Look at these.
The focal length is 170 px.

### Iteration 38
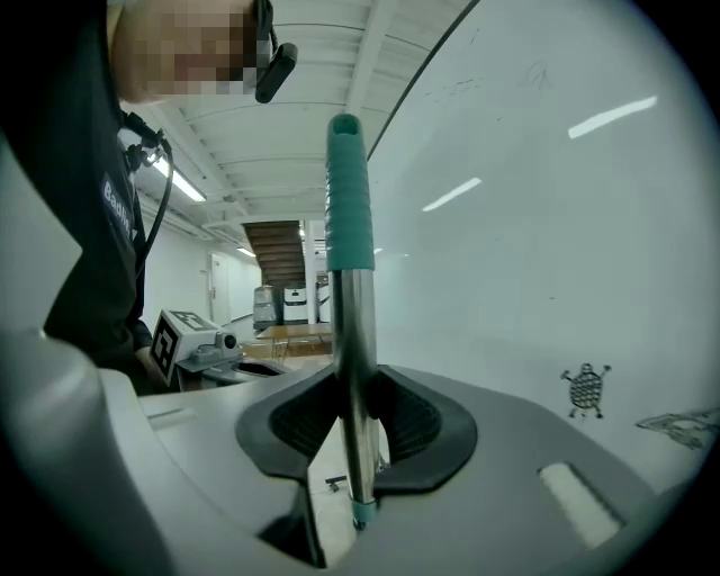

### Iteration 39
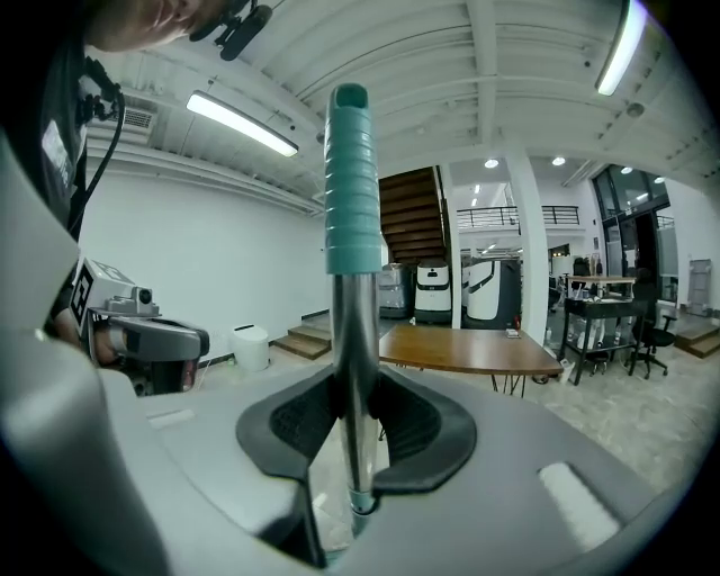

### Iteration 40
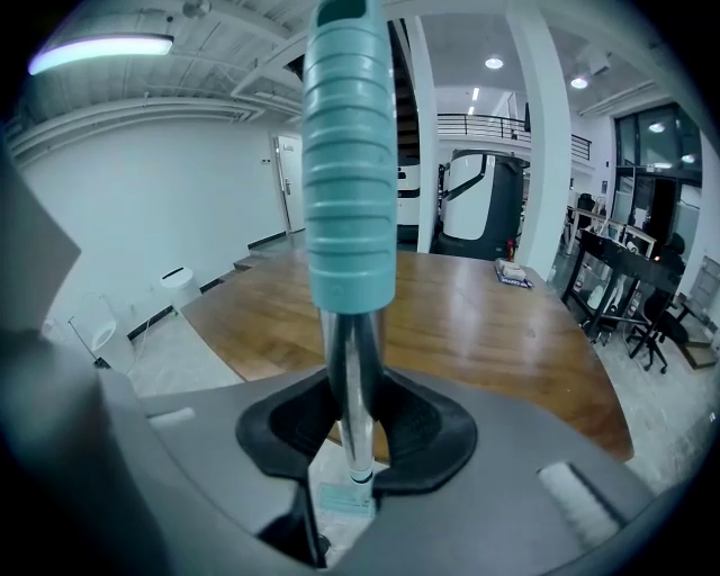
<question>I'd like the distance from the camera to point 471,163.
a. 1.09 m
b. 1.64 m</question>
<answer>a.</answer>
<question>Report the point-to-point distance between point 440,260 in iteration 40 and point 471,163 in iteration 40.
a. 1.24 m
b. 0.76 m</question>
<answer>a.</answer>
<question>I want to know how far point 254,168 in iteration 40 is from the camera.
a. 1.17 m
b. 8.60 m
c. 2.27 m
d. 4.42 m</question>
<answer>c.</answer>
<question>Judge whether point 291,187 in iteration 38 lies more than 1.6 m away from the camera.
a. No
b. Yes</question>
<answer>b.</answer>
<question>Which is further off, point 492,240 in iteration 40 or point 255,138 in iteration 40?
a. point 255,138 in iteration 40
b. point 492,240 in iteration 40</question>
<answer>a.</answer>
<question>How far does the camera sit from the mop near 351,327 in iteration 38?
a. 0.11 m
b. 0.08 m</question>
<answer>b.</answer>
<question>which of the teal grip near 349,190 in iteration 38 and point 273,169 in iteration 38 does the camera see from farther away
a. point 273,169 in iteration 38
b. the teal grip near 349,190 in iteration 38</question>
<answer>a.</answer>
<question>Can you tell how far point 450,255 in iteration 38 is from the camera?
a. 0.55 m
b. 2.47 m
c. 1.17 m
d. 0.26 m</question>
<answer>d.</answer>
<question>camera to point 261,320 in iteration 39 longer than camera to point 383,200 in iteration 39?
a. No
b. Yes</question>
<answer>a.</answer>
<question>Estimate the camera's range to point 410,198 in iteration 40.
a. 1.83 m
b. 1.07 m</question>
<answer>a.</answer>
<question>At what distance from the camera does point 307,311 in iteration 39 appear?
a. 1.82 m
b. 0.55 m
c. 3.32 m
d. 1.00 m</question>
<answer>c.</answer>
